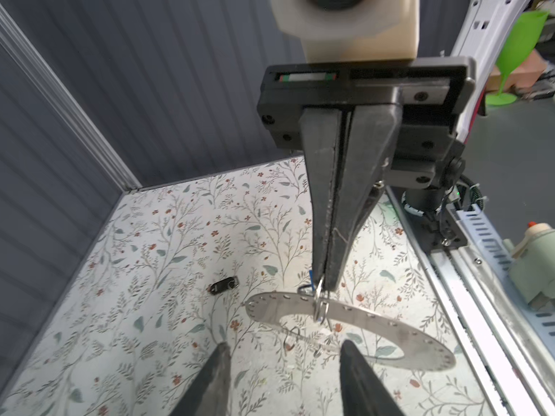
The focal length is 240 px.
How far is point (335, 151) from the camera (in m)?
0.112
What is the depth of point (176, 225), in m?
0.587
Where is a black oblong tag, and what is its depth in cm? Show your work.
Position in the image: (224, 286)
Edges: (208, 290), (238, 280)
Span in the image = √((238 − 208)² + (290 − 280)²) = 32 px
Physical span ≈ 5.8 cm
Depth = focal length × physical span ÷ span in the image = 240 × 5.8 ÷ 32 = 43.5 cm
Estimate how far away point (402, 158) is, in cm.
14.6
